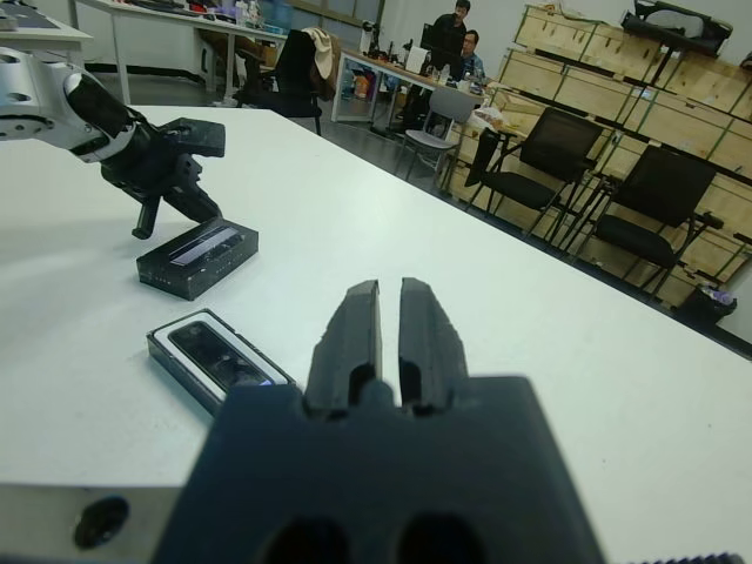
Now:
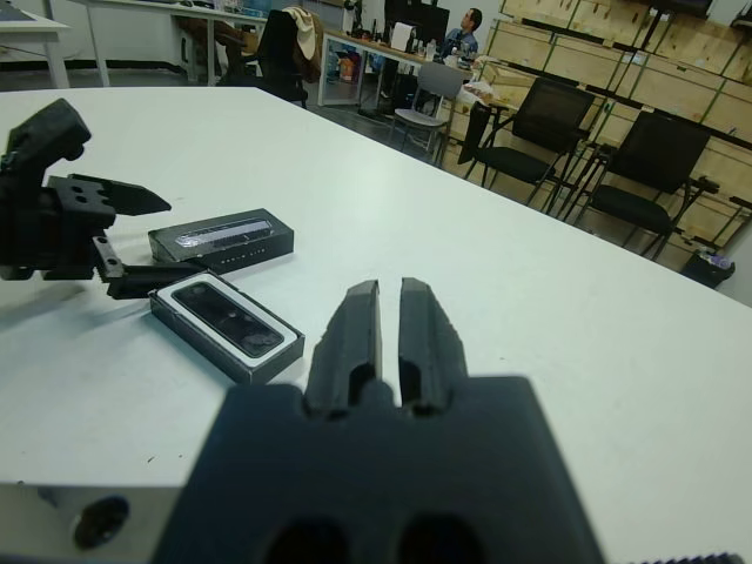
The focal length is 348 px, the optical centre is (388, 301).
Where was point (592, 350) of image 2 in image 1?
[580, 403]
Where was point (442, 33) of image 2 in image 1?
[457, 58]
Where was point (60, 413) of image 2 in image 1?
[52, 453]
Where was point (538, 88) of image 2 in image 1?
[548, 117]
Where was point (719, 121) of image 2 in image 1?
[726, 159]
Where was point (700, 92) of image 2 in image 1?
[708, 129]
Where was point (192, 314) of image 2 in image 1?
[186, 357]
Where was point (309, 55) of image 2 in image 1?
[325, 75]
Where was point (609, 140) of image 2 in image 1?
[615, 171]
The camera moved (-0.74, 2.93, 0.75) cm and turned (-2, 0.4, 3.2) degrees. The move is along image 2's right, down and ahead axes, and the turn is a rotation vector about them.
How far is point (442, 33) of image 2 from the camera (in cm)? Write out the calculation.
Match in image 1: (457, 58)
Lens distortion: small
Without the rotation = (457, 58) rotated by (2, -0.4, -3.2) degrees = (442, 36)
Shift in y = 36 - 33 = 3 px, too small to triangulate
Estimated depth ≈ 320.9 cm
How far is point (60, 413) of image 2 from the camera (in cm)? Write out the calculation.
Match in image 1: (52, 453)
Lens distortion: too large to triangulate
Estimated depth ≈ 18.8 cm
